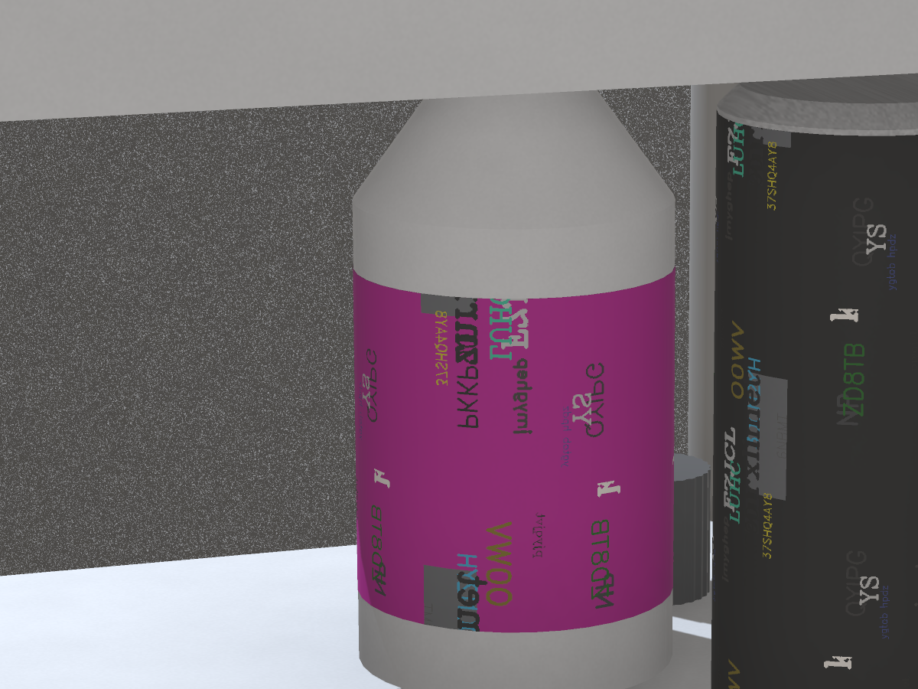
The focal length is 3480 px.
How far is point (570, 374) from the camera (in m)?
0.69
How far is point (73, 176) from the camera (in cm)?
361.8
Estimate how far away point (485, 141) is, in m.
0.69
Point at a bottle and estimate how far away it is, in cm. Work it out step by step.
Location: (514, 399)
Opposite edges: (355, 389), (674, 389)
Size in pixels = 674 - 355 = 319 px
Physical size ≈ 6.6 cm
Depth = focal length × physical size / size in pixels = 3480 × 6.6 / 319 = 72.0 cm
